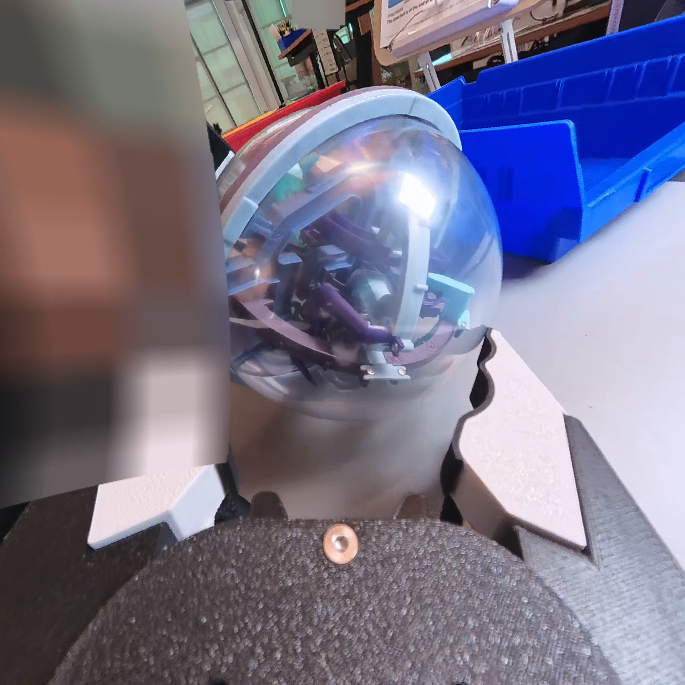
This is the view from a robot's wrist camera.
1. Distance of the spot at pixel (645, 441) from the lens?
approx. 13.2 centimeters
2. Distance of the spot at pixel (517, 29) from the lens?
approx. 148.5 centimeters
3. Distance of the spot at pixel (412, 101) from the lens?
approx. 10.5 centimeters
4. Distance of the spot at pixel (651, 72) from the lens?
approx. 25.7 centimeters
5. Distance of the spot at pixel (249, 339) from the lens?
approx. 11.1 centimeters
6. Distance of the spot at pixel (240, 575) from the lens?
approx. 4.6 centimeters
